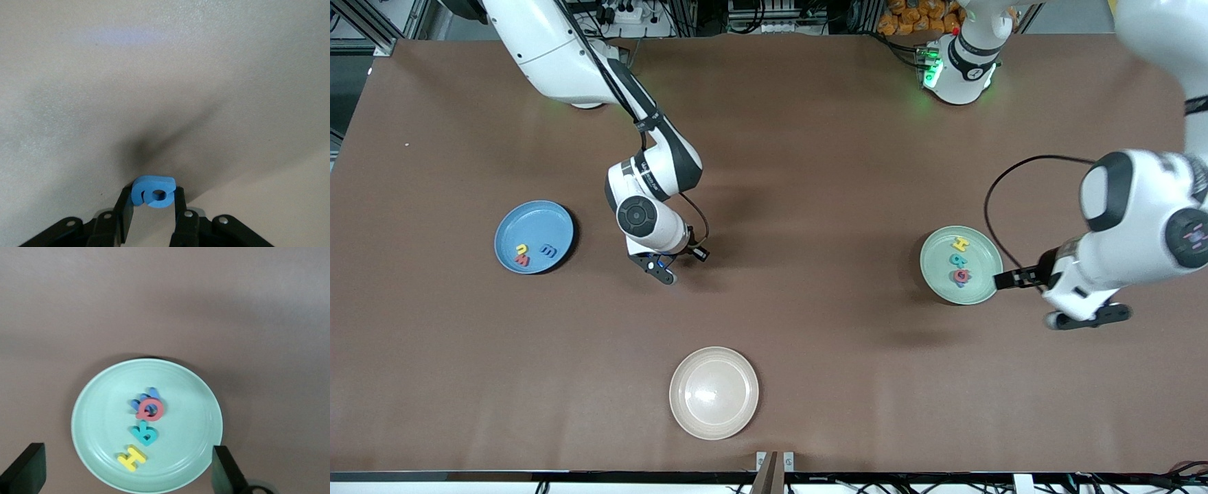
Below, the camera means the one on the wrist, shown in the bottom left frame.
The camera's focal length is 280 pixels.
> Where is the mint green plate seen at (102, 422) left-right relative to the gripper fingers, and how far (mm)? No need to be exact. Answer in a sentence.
Laterally, the mint green plate seen at (102, 422) lies away from the gripper tips by 53 mm left.
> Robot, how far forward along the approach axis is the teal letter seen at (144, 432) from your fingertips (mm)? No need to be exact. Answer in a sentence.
Moving straight along its axis, the tool tip reaches the level of the teal letter seen at (144, 432) after 222 mm.
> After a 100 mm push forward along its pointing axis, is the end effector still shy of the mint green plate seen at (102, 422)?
Yes.
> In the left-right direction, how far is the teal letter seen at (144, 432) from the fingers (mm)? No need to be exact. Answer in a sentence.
Centering the tool tip on the teal letter seen at (144, 432) calls for a sideways translation of 5 mm right.
